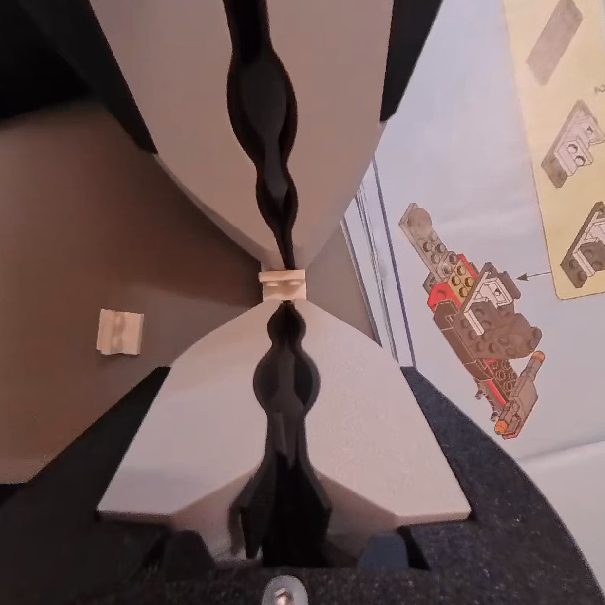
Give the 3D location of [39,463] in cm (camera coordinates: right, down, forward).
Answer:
(-10.6, 6.6, 15.0)

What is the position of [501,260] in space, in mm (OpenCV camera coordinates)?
(73, -14, 149)

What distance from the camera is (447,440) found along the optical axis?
7.7 cm

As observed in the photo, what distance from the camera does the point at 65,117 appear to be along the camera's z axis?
155 mm

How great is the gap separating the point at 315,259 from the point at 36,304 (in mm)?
111

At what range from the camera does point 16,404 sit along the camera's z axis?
15.1 centimetres

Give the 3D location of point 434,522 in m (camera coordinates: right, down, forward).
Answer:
(0.021, 0.036, 0.062)

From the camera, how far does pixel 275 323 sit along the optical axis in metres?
0.116

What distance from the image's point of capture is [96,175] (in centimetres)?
15.4

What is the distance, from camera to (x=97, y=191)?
15.4cm

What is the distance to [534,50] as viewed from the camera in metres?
0.152

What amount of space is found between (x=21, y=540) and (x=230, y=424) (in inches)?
1.48

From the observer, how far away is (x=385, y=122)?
10.3cm

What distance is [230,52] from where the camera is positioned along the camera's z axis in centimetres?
9.0
